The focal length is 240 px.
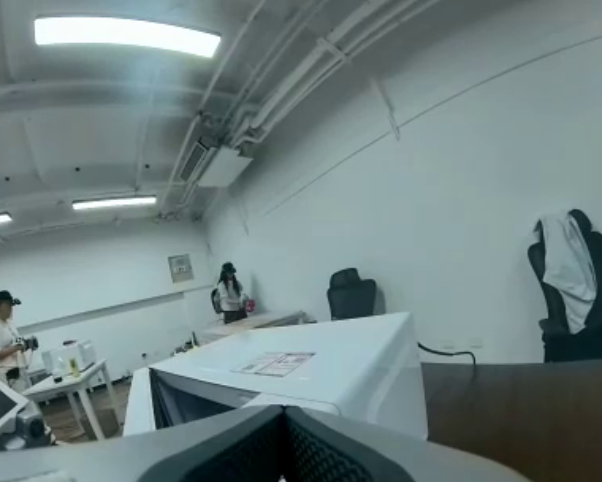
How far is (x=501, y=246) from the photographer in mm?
1397

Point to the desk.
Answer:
(541, 416)

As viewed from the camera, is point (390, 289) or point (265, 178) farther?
point (265, 178)

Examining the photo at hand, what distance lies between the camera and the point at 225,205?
4.305 meters

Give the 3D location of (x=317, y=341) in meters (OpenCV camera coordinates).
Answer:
(0.025, 0.143, 0.322)

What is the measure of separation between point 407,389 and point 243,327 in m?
2.438

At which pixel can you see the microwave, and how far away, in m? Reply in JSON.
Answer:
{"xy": [319, 362], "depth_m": 0.231}

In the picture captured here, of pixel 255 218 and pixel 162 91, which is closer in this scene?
pixel 162 91

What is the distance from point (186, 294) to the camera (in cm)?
452.4

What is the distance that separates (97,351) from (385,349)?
5049 mm

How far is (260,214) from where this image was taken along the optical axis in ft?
11.494

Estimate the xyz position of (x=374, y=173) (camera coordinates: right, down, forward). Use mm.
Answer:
(654, -611, 2135)

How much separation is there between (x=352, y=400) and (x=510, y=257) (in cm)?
182.4

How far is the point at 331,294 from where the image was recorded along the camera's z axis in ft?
7.375

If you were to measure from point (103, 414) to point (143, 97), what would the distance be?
11.183 feet

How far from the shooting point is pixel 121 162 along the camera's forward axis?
9.947 feet

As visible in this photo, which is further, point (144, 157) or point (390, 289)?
point (144, 157)

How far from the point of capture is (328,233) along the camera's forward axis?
2.568 metres

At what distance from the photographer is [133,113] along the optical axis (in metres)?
2.390
